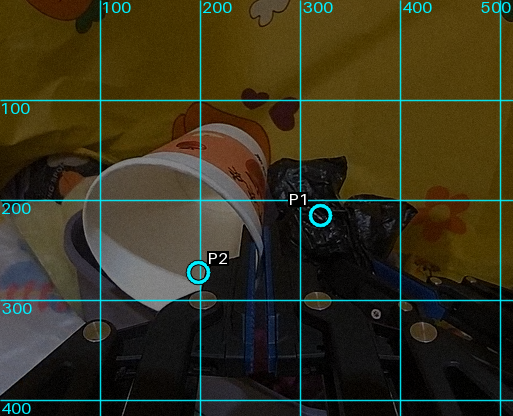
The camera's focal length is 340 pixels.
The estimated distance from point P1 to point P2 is 2.6 in.
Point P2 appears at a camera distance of 6.1 in.
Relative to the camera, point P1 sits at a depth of 6.7 in.
